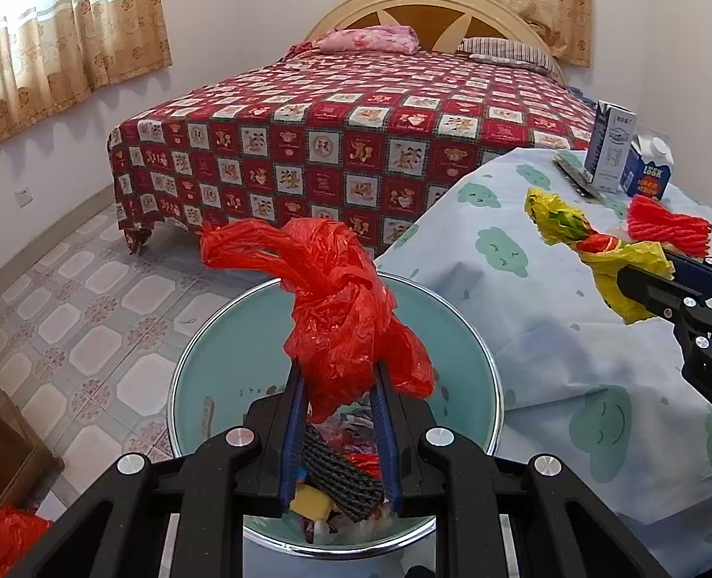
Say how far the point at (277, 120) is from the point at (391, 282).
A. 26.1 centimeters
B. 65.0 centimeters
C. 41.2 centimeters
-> B.
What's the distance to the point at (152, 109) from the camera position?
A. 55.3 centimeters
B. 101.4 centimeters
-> B.
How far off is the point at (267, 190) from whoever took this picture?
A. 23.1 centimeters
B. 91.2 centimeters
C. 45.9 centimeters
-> B.
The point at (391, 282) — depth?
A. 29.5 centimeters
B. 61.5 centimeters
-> A.
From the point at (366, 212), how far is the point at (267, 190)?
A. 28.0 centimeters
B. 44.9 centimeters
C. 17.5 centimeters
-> A.
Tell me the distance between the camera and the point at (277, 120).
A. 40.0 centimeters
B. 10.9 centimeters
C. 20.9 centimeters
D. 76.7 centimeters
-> D.
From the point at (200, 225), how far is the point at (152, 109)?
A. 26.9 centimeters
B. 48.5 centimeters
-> B.
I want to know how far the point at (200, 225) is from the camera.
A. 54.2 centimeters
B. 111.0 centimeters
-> B.
